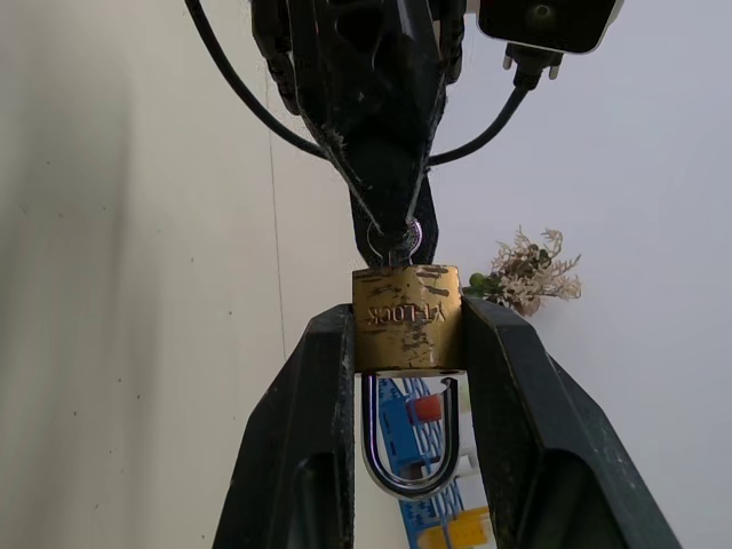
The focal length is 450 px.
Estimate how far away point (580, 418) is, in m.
0.06
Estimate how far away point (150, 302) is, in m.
0.25
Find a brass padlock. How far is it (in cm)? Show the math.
Pixel: (405, 317)
Edges: (355, 320), (461, 318)
Apparent span = sqrt((461 - 355)^2 + (320 - 318)^2) = 106 px
True span ≈ 2.2 cm
Depth = focal length * true span / apparent span = 450 * 2.2 / 106 = 9.3 cm
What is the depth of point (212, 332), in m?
0.29
